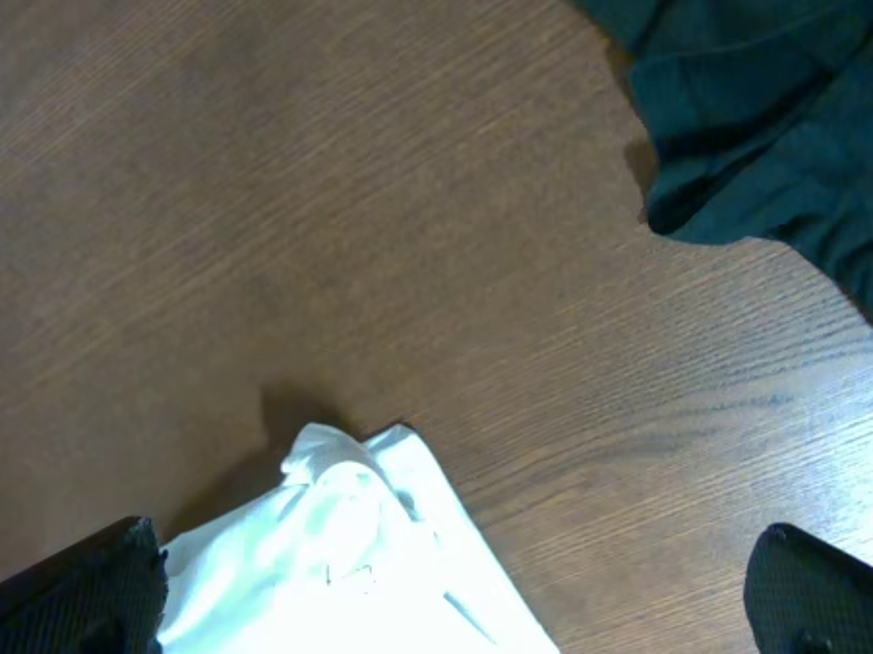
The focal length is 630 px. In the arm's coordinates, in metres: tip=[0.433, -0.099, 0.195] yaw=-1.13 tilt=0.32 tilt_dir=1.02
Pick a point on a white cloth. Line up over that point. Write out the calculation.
White cloth: at (341, 577)
Where the gripper would land: (534, 328)
Error right in the picture: about -0.089 m
Error up in the picture: about -0.123 m
Picture right, in the arm's axes = (cos(yaw), sin(yaw)) = (cos(-1.13), sin(-1.13)) = (0.427, -0.904)
Picture up, in the arm's axes = (-sin(yaw), cos(yaw)) = (0.904, 0.427)
Move = error right * picture right + error up * picture up = -0.089 * (0.427, -0.904) + (-0.123) * (0.904, 0.427) = (-0.149, 0.028) m
Target = tip + move = (0.433, -0.099) + (-0.149, 0.028) = (0.284, -0.071) m
Distance to move = sqrt((-0.149)^2 + 0.028^2) = 0.152 m
Lined up to begin with (within 0.02 m)? 0.152 >= 0.02, so no
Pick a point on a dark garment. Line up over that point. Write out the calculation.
Dark garment: at (858, 103)
Where the gripper would land: (534, 328)
Error right in the picture: about 0.123 m
Error up in the picture: about 0.094 m
Picture right, in the arm's axes = (cos(yaw), sin(yaw)) = (cos(-1.13), sin(-1.13)) = (0.427, -0.904)
Picture up, in the arm's axes = (-sin(yaw), cos(yaw)) = (0.904, 0.427)
Move = error right * picture right + error up * picture up = 0.123 * (0.427, -0.904) + 0.094 * (0.904, 0.427) = (0.137, -0.071) m
Target = tip + move = (0.433, -0.099) + (0.137, -0.071) = (0.570, -0.170) m
Distance to move = sqrt(0.137^2 + (-0.071)^2) = 0.154 m
Lined up to begin with (within 0.02 m)? 0.154 >= 0.02, so no
